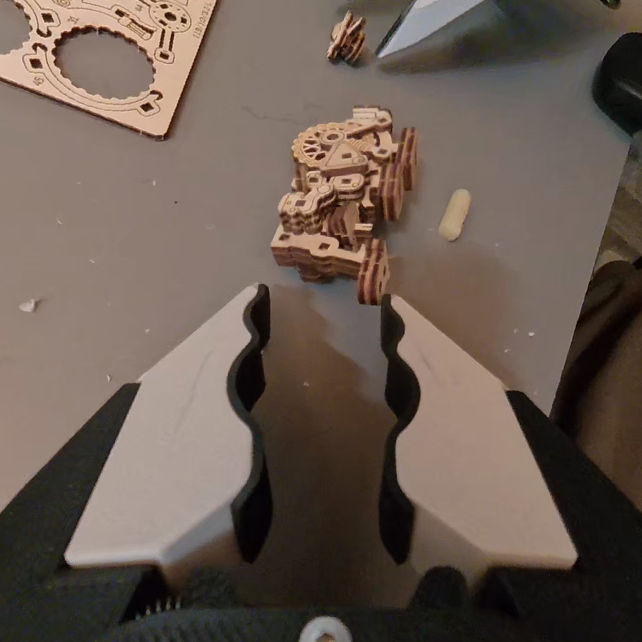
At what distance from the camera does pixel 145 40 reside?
0.606 ft

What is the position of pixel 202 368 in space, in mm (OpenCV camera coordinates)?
(-26, 11, 99)

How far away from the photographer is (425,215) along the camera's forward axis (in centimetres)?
20.9

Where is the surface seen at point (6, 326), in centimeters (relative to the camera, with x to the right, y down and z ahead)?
(-9.1, 0.2, 13.4)

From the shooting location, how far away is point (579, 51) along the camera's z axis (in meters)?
0.313

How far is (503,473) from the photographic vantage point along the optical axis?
0.241 feet

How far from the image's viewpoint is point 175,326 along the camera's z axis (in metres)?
0.151

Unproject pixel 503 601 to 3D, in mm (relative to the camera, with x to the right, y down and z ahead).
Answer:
(25, 39, 60)

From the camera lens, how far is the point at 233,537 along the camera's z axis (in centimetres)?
6.8

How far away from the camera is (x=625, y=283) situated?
26.4cm

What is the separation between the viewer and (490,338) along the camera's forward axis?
0.197 m

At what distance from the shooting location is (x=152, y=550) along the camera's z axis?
0.206 ft

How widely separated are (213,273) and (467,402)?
10.5cm
